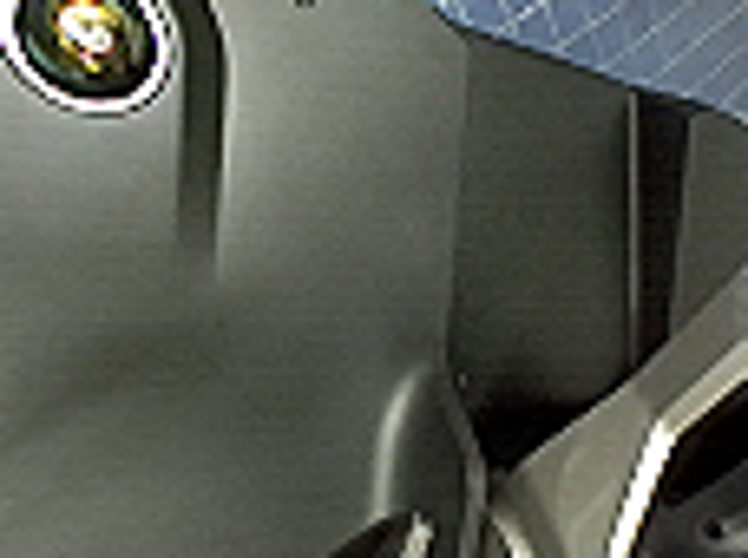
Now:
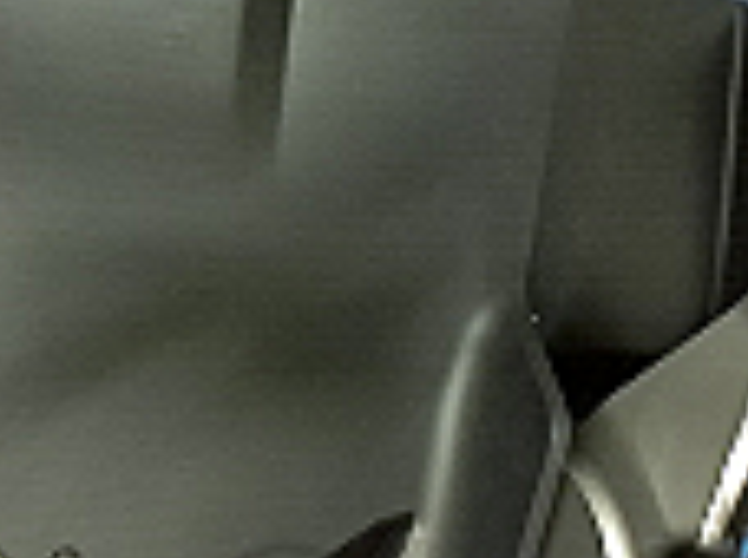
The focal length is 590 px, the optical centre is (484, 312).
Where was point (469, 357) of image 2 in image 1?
[397, 418]
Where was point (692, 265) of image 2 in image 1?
[609, 320]
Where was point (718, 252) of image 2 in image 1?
[632, 307]
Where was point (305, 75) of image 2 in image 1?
[236, 202]
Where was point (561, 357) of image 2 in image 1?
[490, 412]
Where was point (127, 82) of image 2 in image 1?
[88, 223]
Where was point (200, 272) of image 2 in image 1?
[153, 369]
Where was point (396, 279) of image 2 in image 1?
[327, 359]
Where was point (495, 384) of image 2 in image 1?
[421, 442]
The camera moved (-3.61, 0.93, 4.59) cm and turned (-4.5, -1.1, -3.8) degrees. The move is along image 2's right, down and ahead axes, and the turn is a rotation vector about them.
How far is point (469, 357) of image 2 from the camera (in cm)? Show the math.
Match in image 1: (397, 418)
Lens distortion: small
With the camera's turn undone = (397, 418) rotated by (4.5, 1.1, 3.8) degrees = (404, 365)
Disparity in x = 404 - 469 = -65 px
Pixels from centre = 404 - 484 = -80 px
Depth = (focal length * move right - pixels from centre * move ahead) / disparity = (590 * (-3.61) - (-80) * 4.59) / (-65) = (-2129.9 - (-367.2)) / (-65) = -1762.7 / (-65) = 27.1 cm
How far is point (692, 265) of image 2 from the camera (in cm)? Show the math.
Match in image 1: (609, 320)
Lens distortion: small
With the camera's turn undone = (609, 320) rotated by (4.5, 1.1, 3.8) degrees = (622, 282)
Disparity in x = 622 - 692 = -70 px
Pixels from centre = 622 - 484 = 138 px
Depth = (focal length * move right - pixels from centre * move ahead) / disparity = (590 * (-3.61) - 138 * 4.59) / (-70) = (-2129.9 - 633.42) / (-70) = -2763.32 / (-70) = 39.5 cm
